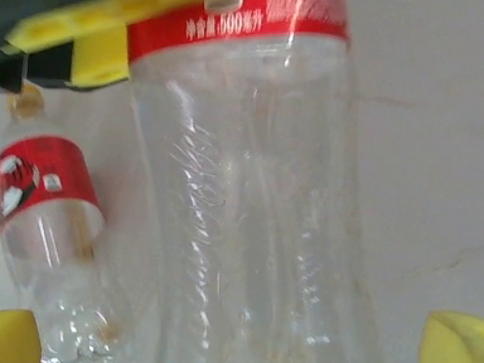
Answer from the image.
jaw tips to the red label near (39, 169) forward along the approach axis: 23.4 centimetres
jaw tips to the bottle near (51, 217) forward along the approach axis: 20.4 centimetres
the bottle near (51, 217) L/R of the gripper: left
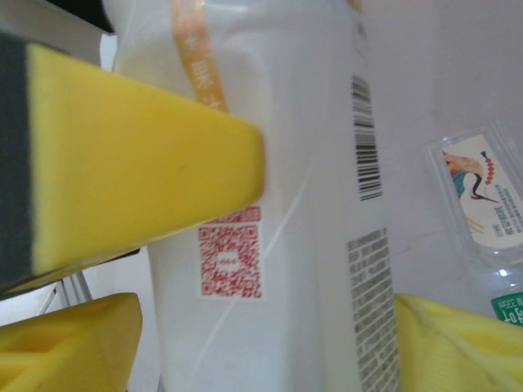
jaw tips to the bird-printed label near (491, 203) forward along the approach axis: 10.7 centimetres
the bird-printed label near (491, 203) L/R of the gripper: right
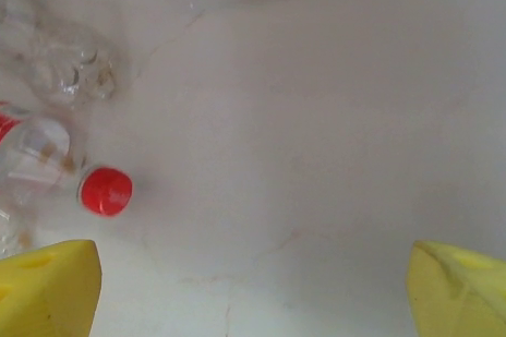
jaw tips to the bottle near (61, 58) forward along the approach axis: 20.4 centimetres
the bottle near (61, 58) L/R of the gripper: left
